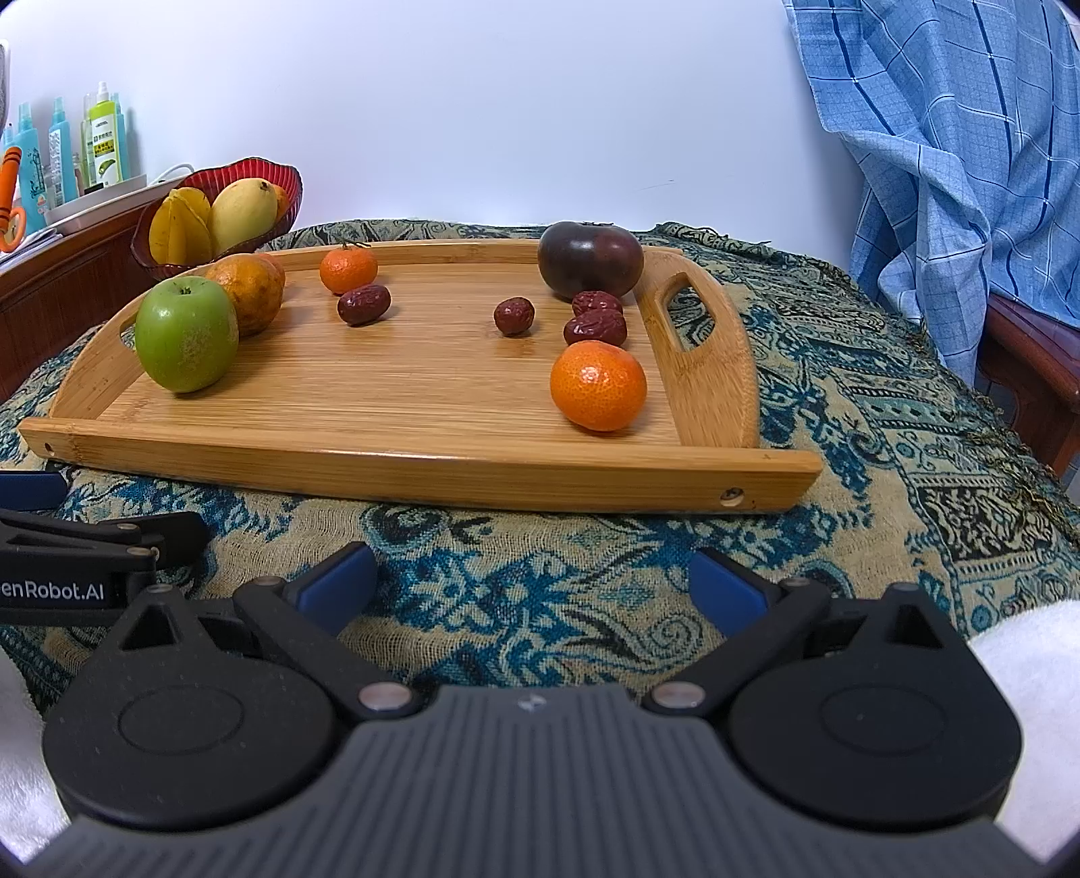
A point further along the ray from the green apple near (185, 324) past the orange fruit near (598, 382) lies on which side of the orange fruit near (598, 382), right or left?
right
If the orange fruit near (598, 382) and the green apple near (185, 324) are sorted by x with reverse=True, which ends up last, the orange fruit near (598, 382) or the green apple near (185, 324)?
the green apple
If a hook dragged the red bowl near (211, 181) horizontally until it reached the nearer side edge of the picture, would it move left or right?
left
